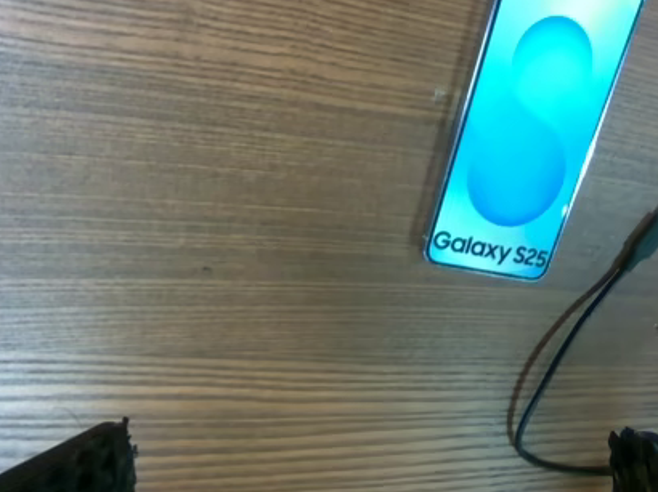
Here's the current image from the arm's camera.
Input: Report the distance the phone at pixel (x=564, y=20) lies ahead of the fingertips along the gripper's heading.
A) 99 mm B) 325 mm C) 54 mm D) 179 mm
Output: D) 179 mm
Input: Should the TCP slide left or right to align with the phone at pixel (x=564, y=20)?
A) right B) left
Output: A) right
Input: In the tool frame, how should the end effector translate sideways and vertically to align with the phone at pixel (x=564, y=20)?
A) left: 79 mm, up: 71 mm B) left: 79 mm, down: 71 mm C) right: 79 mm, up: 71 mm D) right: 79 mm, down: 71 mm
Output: C) right: 79 mm, up: 71 mm
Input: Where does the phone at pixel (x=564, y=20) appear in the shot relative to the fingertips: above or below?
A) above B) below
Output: A) above
